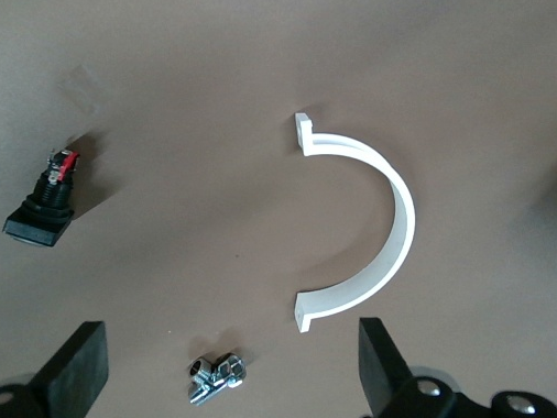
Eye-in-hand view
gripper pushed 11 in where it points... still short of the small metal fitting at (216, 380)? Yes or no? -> no
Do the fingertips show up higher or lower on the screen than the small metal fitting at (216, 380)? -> In the picture, the fingertips appear higher than the small metal fitting at (216, 380).
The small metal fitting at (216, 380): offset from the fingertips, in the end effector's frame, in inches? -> Move the gripper 1.3 in left, 6.0 in down and 8.4 in forward.
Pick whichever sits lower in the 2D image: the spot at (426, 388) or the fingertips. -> In the 2D image, the spot at (426, 388) appears lower than the fingertips.
